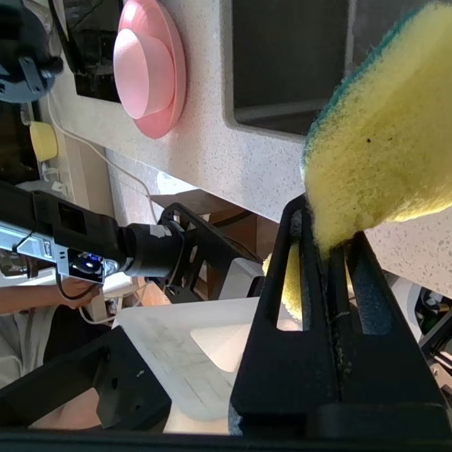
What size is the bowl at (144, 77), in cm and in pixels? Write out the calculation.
True size ≈ 10.4 cm
Edge pixels: (141, 34), (147, 115)
Size in the image = sqrt((147 - 141)^2 + (115 - 34)^2) = 81 px
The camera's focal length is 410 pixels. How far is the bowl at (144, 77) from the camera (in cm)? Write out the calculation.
Distance from the camera = focal length * true size / size in the image = 410 * 10.4 / 81 = 52.6 cm
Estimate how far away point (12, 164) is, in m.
1.28
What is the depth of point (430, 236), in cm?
32.9
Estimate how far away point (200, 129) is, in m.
0.56
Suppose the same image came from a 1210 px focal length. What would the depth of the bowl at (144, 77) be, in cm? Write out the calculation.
Distance from the camera = focal length * true size / size in the image = 1210 * 10.4 / 81 = 155.4 cm
